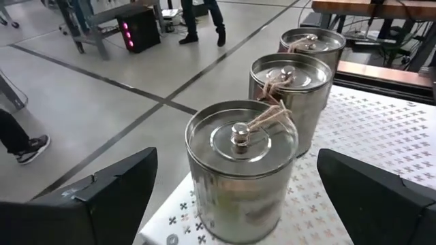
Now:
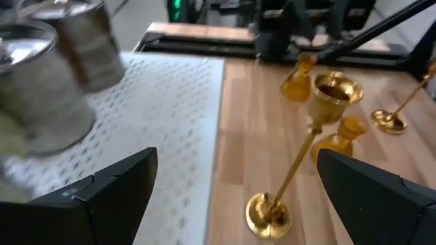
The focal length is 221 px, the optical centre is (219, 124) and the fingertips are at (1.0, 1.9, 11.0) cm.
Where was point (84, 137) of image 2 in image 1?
[305, 152]
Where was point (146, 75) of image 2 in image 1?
[348, 108]
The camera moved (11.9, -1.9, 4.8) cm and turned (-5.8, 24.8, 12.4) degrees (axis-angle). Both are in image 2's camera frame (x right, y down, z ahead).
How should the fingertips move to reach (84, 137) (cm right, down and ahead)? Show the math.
Same point in image 1: (305, 152)
Lens distortion: small
With the camera's turn undone = (305, 152) rotated by (5.8, -24.8, -12.4) degrees = (207, 120)
Parallax in x = 207 - 84 = 123 px
Pixels from centre = 207 - 219 = -12 px
Depth = (focal length * move right - pixels from centre * move ahead) / parallax = (221 * 11.9 - (-12) * 4.8) / 123 = (2629.9 - (-57.6)) / 123 = 2687.5 / 123 = 21.8 cm
Right of the camera = (x - centre x) * depth / focal length = (84 - 219) * 21.8 / 221 = -13.3 cm
Down from the camera = (y - centre y) * depth / focal length = (137 - 124) * 21.8 / 221 = 1.3 cm
From the fingertips = (right, down, depth) - fingertips = (-13.3, 1.3, 21.8) - (1.0, 1.9, 11.0) = (-14.3, -0.6, 10.8) cm
If I closed now, would that point be between the fingertips? no
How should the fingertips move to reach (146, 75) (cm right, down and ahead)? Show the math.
Same point in image 1: (348, 108)
Lens distortion: small
With the camera's turn undone = (348, 108) rotated by (5.8, -24.8, -12.4) degrees = (234, 74)
Parallax in x = 234 - 146 = 88 px
Pixels from centre = 234 - 219 = 15 px
Depth = (focal length * move right - pixels from centre * move ahead) / parallax = (221 * 11.9 - 15 * 4.8) / 88 = (2629.9 - 72) / 88 = 2557.9 / 88 = 29.1 cm
Right of the camera = (x - centre x) * depth / focal length = (146 - 219) * 29.1 / 221 = -9.6 cm
Down from the camera = (y - centre y) * depth / focal length = (75 - 124) * 29.1 / 221 = -6.5 cm
From the fingertips = (right, down, depth) - fingertips = (-9.6, -6.5, 29.1) - (1.0, 1.9, 11.0) = (-10.6, -8.4, 18.1) cm
If I closed now, would that point be between the fingertips? no
